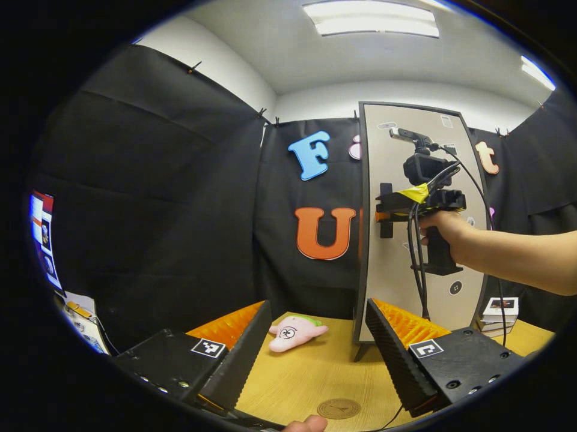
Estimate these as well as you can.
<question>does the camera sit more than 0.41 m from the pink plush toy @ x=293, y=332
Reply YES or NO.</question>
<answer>YES</answer>
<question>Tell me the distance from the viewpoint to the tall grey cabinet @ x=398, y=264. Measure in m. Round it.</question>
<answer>I'd say 0.40 m.</answer>
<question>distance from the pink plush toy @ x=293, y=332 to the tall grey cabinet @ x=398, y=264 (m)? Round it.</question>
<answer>Roughly 0.43 m in a straight line.</answer>
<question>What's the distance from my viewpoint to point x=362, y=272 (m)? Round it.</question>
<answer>0.43 m from the camera.</answer>
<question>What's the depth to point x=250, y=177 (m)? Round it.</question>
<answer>1.05 m from the camera.</answer>
